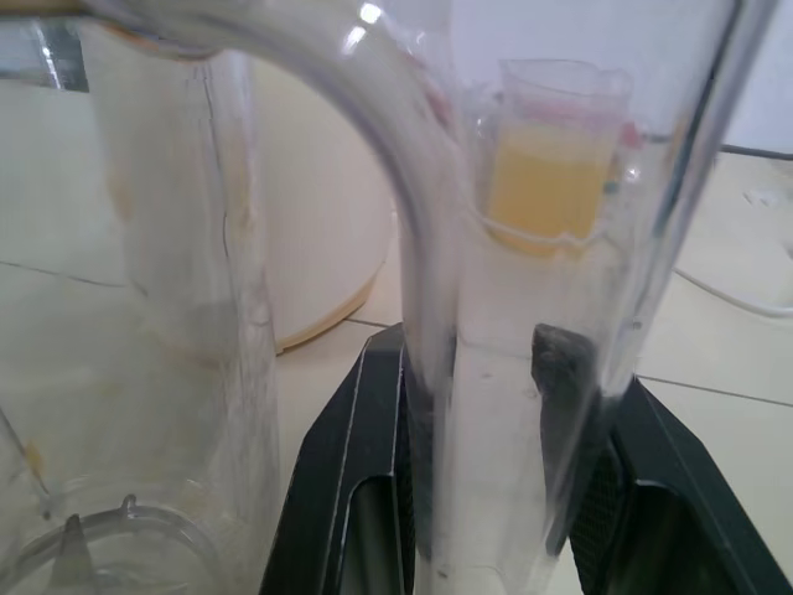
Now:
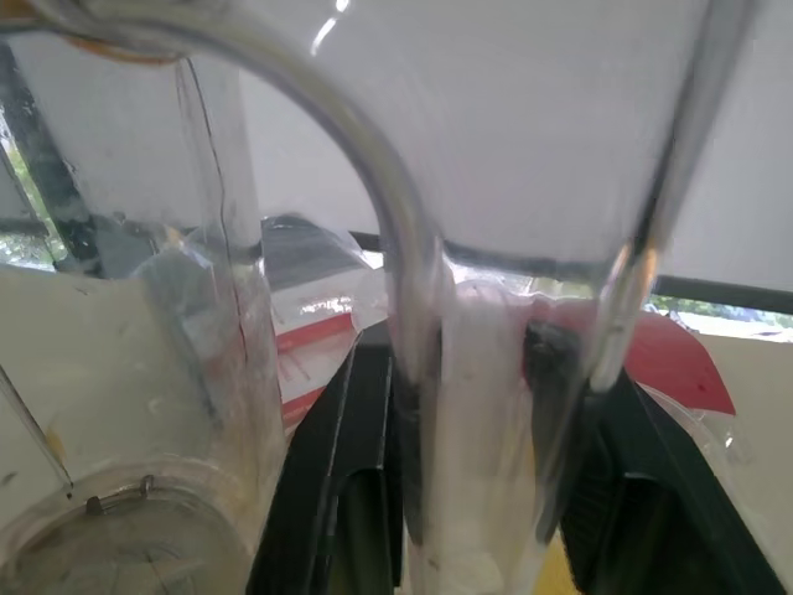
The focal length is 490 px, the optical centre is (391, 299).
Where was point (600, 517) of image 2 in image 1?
on the gripper
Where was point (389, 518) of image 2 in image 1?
on the gripper
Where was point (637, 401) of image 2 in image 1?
on the gripper
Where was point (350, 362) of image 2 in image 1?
on the gripper
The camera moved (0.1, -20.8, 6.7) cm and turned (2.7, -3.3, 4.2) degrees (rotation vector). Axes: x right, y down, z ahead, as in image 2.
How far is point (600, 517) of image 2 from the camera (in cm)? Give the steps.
Match in image 1: it moves with the camera, so can't triangulate
Depth by eye ≈ 6.5 cm
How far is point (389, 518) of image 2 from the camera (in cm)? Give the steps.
Match in image 1: it moves with the camera, so can't triangulate
Depth by eye ≈ 6.3 cm
